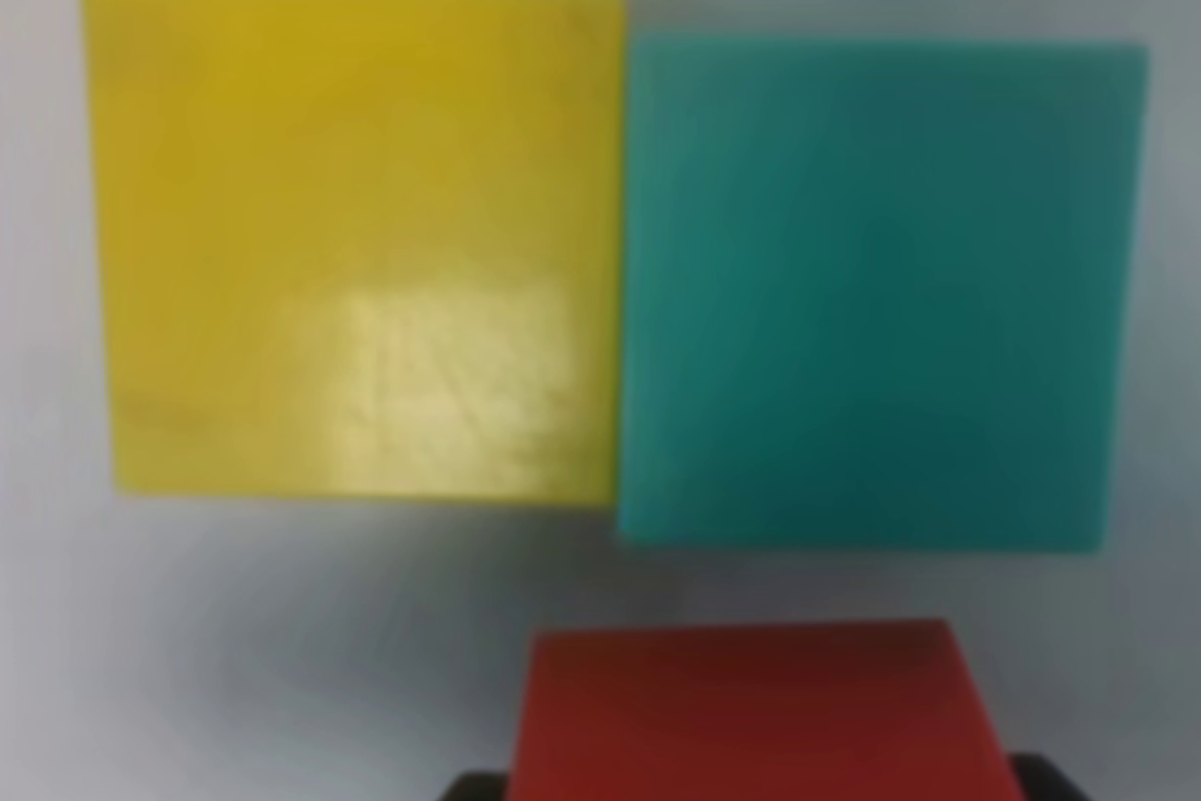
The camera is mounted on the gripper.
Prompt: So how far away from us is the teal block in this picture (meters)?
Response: 0.096

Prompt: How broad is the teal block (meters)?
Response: 0.036

